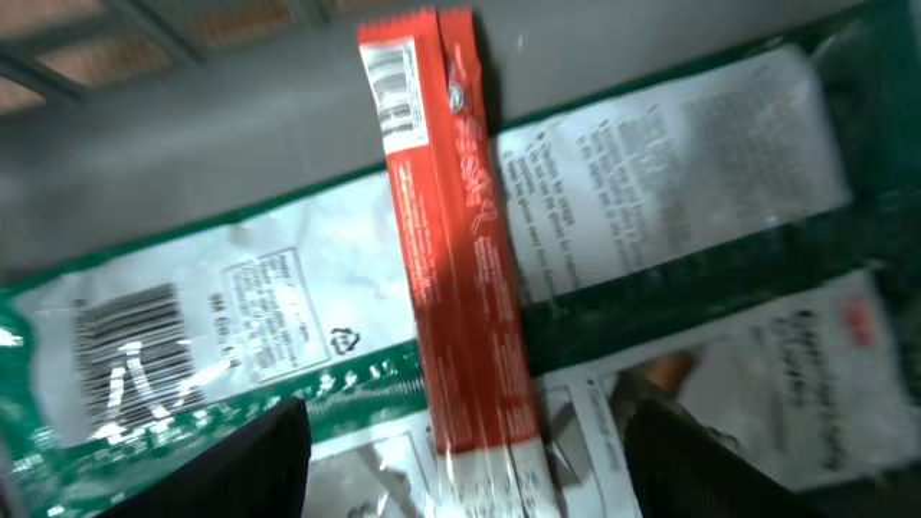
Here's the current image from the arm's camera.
How far back from the lens is the barcode located at 392,66 in cm? Answer: 12.9
Measure longest side of the barcode located at 392,66. [cm] Answer: 3.0
will need to grip the barcode located at 392,66, how wide is it
[cm] Answer: 1.2
How far is the barcode located at 392,66 located from the red pouch located at 418,48 in cm? Answer: 0.9
